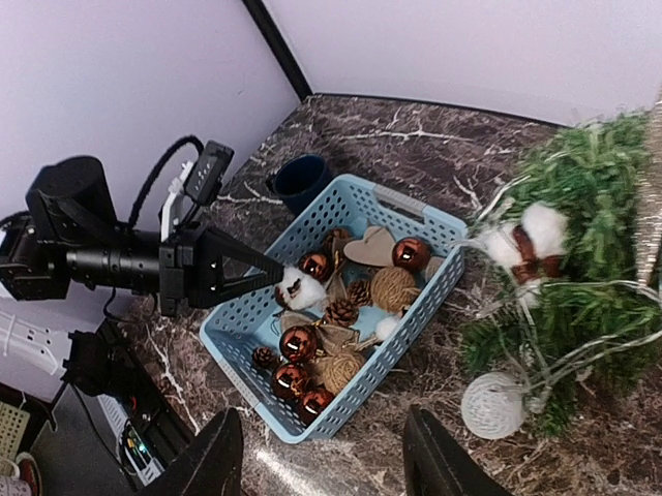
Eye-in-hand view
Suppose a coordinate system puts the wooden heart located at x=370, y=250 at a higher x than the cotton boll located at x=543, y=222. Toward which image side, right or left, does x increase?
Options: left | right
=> left
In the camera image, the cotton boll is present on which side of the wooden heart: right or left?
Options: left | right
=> right
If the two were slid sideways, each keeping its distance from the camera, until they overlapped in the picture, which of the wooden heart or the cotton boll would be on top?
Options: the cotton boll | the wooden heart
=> the cotton boll
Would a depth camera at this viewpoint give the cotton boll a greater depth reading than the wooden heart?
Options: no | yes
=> no
